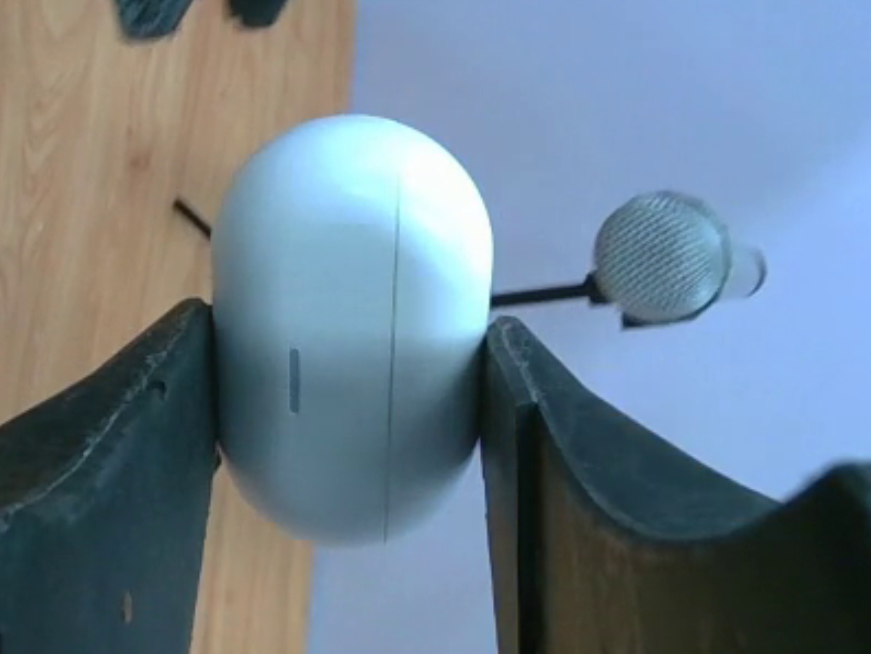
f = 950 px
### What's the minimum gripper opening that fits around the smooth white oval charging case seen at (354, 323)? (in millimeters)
about 37 millimeters

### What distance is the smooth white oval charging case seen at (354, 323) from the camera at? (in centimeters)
about 12.3 centimeters

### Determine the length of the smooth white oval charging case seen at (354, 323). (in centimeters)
about 6.0 centimeters

